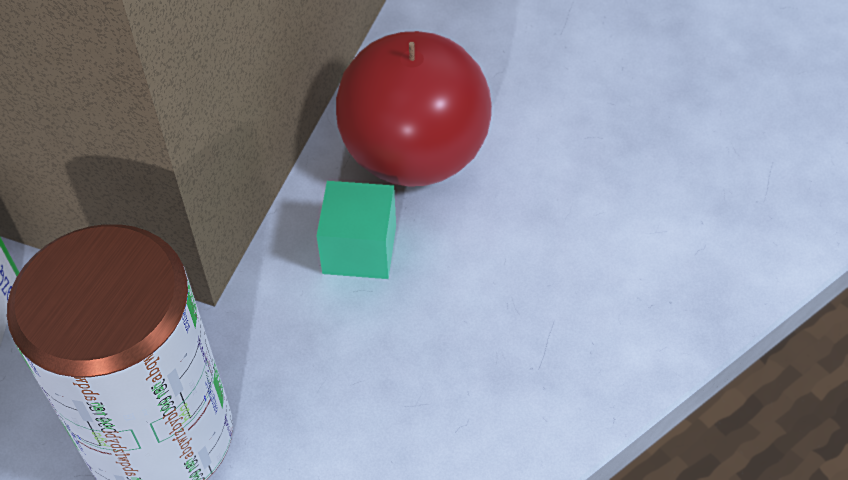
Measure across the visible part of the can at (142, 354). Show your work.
Actual span ≈ 6.3 cm
Edges: (41, 387), (205, 334)
Span in pixels = √((205 - 41)² + (387 - 334)²) = 172 px
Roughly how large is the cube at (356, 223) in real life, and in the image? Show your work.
Actual span ≈ 4.5 cm
Edges: (353, 275), (360, 183)
Span in pixels = √((360 - 353)² + (275 - 183)²) = 92 px
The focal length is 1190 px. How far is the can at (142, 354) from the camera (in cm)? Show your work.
Distance = focal length · actual span / span in pixels = 1190 · 6.3 / 172 = 43.6 cm
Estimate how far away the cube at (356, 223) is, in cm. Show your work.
Distance = focal length · actual span / span in pixels = 1190 · 4.5 / 92 = 58.2 cm
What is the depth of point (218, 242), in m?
0.554
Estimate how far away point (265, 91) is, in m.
0.555
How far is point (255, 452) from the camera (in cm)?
52.9
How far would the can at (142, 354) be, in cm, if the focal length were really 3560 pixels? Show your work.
Distance = focal length · actual span / span in pixels = 3560 · 6.3 / 172 = 130.4 cm
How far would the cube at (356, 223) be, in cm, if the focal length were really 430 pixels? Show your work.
Distance = focal length · actual span / span in pixels = 430 · 4.5 / 92 = 21.0 cm
